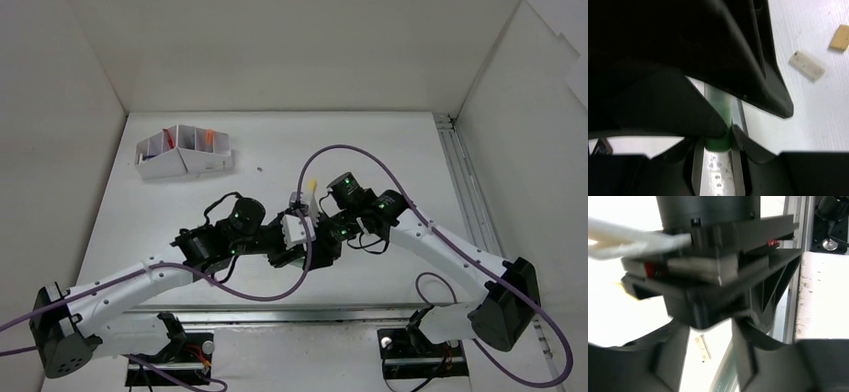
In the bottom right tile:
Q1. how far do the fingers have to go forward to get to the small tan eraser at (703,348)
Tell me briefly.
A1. 4.3 centimeters.

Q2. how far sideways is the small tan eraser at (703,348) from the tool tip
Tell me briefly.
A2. Around 2.3 centimeters left.

